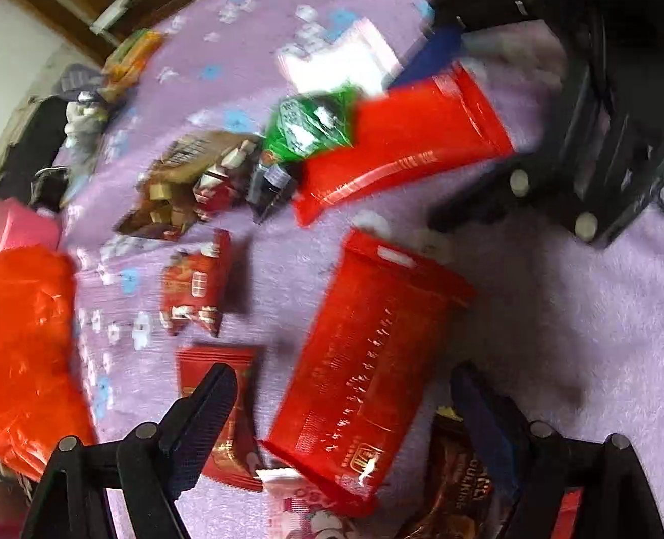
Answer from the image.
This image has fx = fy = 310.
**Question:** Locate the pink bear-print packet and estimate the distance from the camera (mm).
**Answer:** x=308, y=531, 102 millimeters

